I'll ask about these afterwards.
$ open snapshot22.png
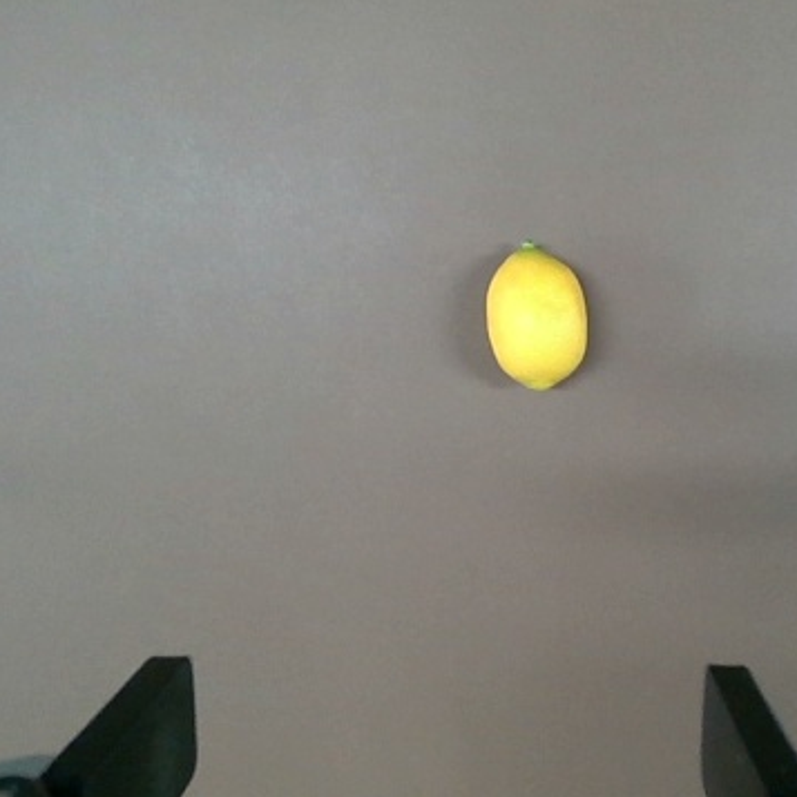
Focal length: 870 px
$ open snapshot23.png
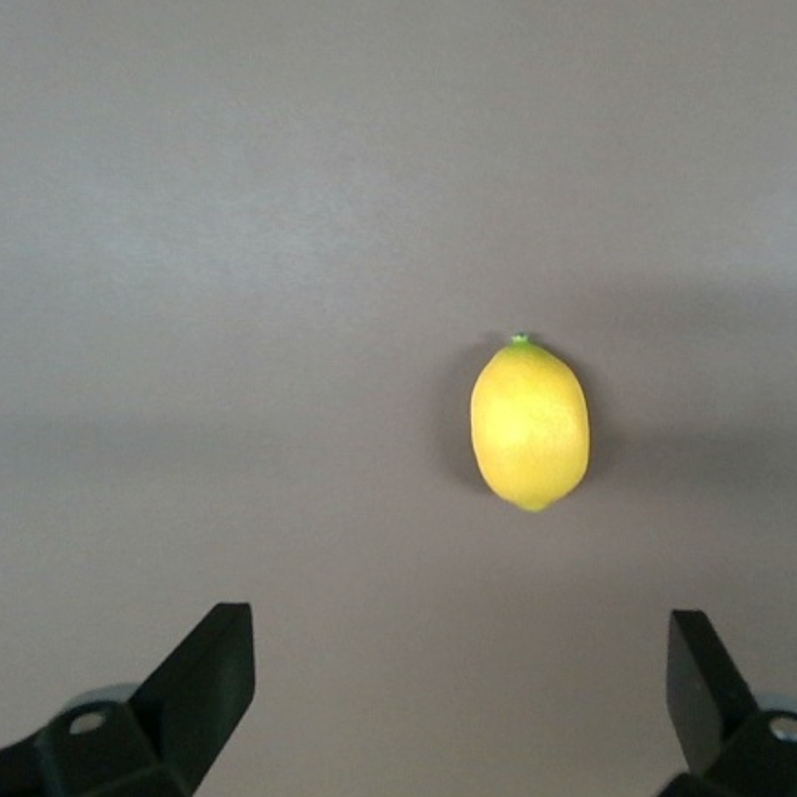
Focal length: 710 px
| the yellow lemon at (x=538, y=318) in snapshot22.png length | 0.09 m |
